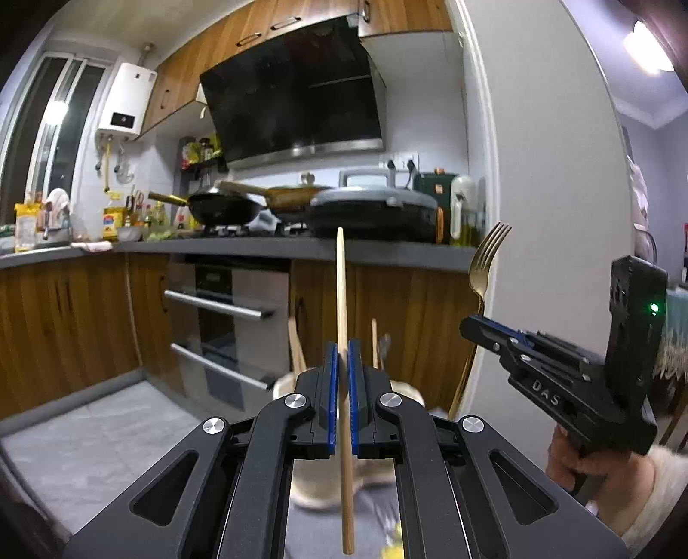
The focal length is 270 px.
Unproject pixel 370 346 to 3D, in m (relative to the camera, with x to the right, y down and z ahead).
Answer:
(0.057, 0.138, 0.577)

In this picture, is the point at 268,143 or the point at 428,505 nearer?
the point at 428,505

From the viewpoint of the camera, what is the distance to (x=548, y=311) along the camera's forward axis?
0.326m

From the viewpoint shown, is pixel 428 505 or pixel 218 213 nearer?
pixel 428 505

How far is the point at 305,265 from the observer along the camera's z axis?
61.2 cm

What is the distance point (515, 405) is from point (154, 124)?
2.067 m

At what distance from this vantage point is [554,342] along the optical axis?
0.154 metres

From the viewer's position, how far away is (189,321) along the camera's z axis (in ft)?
2.713

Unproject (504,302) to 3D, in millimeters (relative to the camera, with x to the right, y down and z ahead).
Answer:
(250, 29, 359)

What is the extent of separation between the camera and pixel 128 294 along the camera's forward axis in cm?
103.5

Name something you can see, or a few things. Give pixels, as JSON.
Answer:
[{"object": "chopstick", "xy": [341, 293]}]

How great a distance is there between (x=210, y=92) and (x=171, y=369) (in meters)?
1.375

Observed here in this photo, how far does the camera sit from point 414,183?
0.827 m

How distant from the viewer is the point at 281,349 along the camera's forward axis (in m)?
0.677

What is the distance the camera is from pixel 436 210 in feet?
1.978

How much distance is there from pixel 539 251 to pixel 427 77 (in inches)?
39.60

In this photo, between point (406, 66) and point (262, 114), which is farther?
point (262, 114)

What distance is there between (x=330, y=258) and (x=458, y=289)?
26.9 centimetres
